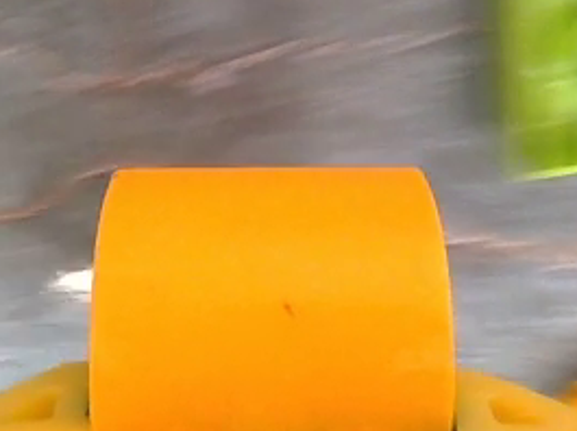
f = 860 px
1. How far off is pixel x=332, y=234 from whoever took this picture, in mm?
79
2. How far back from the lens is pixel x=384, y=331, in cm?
8
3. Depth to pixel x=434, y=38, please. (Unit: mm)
124
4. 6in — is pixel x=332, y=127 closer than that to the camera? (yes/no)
yes
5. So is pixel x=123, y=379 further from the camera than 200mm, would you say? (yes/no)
no
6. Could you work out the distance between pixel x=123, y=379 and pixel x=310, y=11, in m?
0.06
